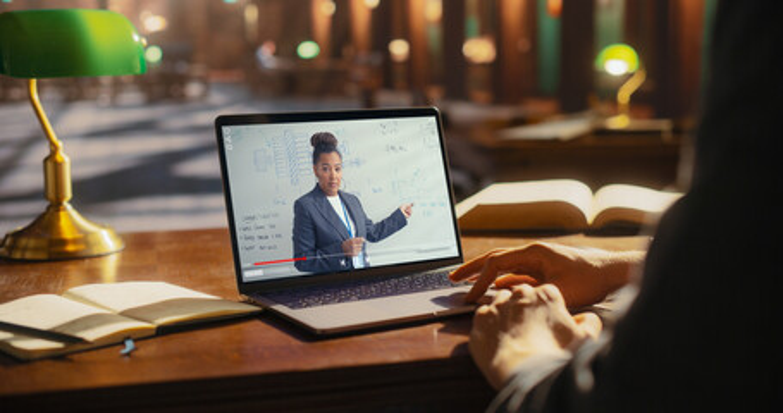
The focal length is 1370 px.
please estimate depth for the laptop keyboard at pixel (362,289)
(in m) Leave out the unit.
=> 1.950
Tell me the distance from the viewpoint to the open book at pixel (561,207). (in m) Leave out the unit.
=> 2.494
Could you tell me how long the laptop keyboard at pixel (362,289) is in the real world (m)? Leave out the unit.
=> 0.258
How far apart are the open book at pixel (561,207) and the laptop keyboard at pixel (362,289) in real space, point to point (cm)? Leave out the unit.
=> 65.9
